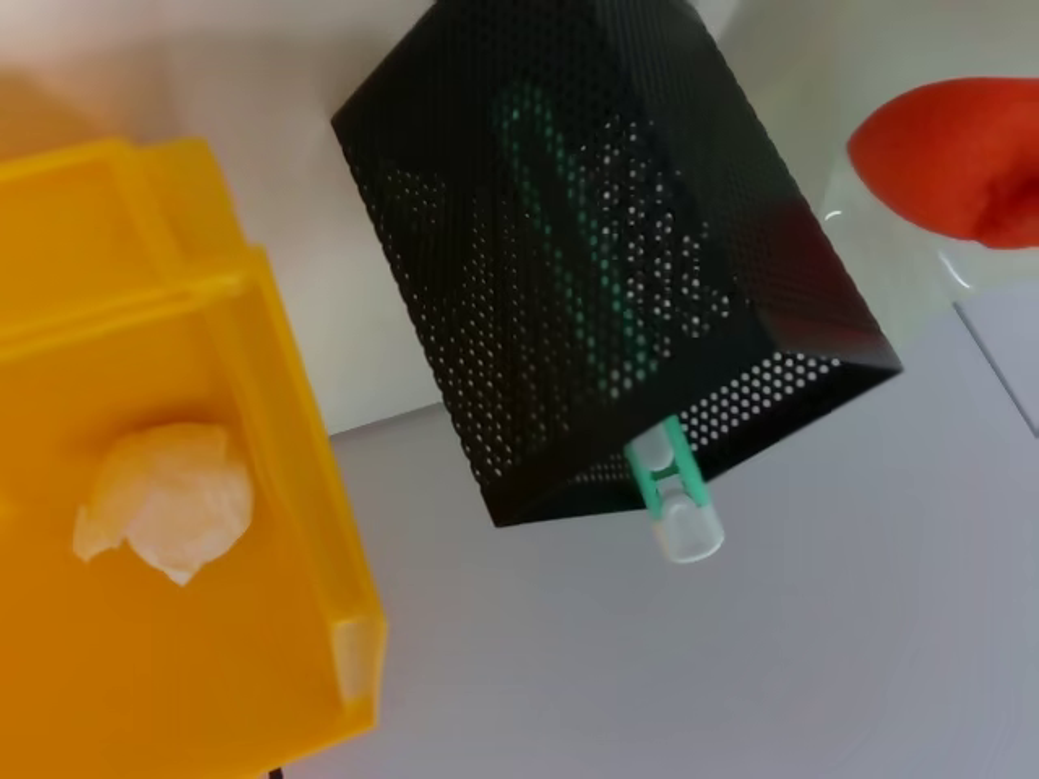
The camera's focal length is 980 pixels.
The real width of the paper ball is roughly five centimetres.
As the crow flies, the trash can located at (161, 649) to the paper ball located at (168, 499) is six centimetres.
